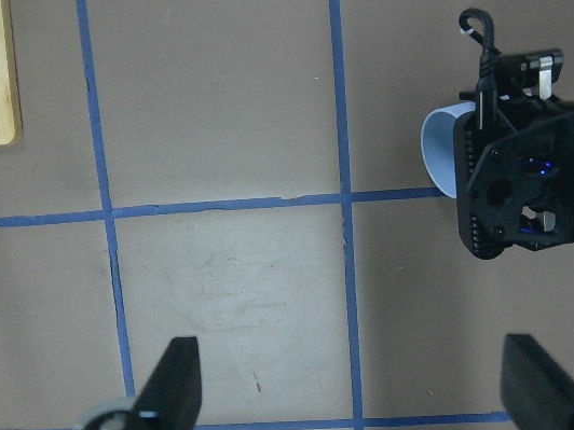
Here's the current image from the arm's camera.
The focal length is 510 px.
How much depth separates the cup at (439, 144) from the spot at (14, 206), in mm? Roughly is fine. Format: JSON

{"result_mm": 85}

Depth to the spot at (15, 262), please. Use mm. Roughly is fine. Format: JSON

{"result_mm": 530}

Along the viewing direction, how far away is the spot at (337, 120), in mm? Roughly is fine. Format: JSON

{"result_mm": 477}

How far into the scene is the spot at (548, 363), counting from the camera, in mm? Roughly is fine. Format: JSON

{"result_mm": 119}

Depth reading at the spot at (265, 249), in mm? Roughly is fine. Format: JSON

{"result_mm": 502}

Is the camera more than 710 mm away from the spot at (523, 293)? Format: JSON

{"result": false}

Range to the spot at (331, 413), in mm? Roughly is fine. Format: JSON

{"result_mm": 519}

